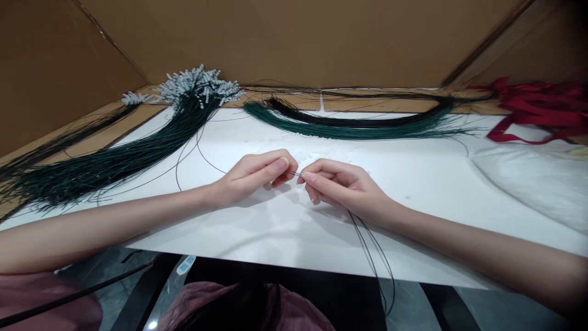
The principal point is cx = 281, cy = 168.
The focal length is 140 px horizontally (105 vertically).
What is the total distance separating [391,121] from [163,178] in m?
0.47

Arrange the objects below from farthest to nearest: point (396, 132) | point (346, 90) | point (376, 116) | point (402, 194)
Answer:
point (346, 90)
point (376, 116)
point (396, 132)
point (402, 194)

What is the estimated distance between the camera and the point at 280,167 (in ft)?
0.48

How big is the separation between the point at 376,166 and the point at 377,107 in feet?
0.81

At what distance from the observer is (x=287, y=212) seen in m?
0.20

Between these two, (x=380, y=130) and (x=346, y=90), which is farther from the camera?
(x=346, y=90)

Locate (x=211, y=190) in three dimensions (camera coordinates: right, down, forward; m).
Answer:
(-0.082, 0.034, 0.169)

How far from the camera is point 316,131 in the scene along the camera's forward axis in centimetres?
29.8

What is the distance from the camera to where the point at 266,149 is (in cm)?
27.8

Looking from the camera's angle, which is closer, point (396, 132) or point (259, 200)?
point (259, 200)

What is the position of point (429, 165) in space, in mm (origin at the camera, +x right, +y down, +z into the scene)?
(245, -8, 239)

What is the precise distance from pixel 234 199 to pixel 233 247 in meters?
0.08

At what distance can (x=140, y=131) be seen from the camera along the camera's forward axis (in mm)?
325

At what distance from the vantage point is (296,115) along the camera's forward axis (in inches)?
13.50

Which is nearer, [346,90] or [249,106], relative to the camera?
[249,106]

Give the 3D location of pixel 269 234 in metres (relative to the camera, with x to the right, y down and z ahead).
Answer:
(-0.014, 0.107, 0.178)

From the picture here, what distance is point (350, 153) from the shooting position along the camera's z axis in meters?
0.26

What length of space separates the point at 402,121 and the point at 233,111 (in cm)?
39.8

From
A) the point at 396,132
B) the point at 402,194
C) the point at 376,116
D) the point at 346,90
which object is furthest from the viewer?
the point at 346,90

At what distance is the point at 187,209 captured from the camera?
167mm

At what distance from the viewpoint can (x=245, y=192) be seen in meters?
0.15

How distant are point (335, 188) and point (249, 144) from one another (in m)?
0.21

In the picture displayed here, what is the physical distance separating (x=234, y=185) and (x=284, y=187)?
9.1cm
